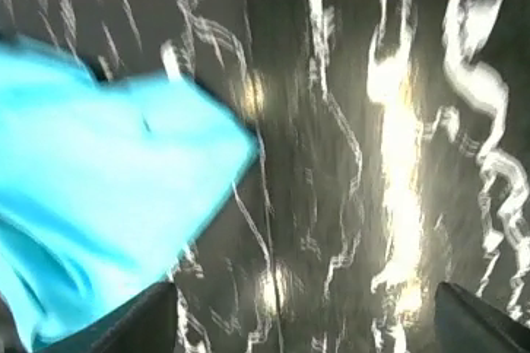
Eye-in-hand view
How far forward until the jaws are level with the turquoise cloth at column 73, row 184? No need to be exact. Tell me briefly.
=> Something like 0.19 meters.
Is the turquoise cloth right of the gripper or left of it? Tell me briefly.
=> Confirmed: left.
